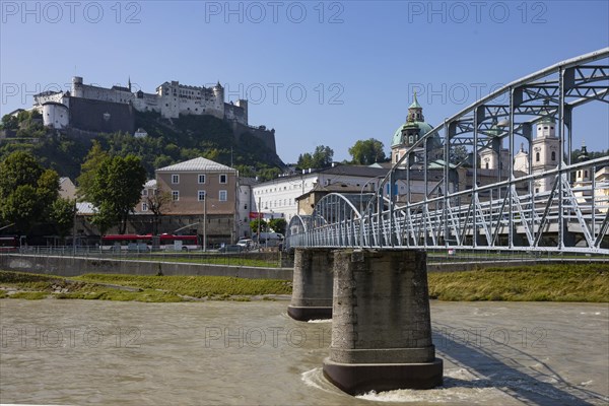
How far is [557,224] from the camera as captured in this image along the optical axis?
1302 centimetres

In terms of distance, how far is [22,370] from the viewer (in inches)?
833

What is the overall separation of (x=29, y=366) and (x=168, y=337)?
23.8ft

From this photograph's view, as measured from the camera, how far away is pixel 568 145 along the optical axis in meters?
12.5

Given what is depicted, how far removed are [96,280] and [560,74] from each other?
50517 mm

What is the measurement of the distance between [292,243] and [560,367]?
3834 cm

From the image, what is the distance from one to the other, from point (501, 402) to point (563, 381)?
3156mm

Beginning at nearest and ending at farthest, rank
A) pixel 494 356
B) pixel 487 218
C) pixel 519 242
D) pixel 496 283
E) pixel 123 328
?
pixel 519 242 < pixel 487 218 < pixel 494 356 < pixel 123 328 < pixel 496 283

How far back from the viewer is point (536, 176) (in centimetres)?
1299

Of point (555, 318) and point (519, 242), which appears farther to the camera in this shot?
point (555, 318)

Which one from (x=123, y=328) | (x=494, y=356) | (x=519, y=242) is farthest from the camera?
(x=123, y=328)

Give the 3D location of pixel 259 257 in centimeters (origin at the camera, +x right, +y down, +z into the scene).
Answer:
(-423, 509, 6694)

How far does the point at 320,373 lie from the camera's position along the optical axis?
2116cm

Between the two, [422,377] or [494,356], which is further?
[494,356]

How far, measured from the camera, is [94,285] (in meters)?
52.9

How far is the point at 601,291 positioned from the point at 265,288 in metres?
22.4

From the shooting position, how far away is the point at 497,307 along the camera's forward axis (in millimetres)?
41375

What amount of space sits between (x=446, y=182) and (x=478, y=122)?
5.90ft

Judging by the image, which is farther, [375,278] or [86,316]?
[86,316]

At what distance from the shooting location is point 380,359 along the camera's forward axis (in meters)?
19.6

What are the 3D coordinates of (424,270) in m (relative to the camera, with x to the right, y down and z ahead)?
(3.44, 1.93, 20.44)

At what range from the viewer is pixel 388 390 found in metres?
19.0

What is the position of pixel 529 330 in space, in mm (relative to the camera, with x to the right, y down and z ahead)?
(9327, 5285, 29625)
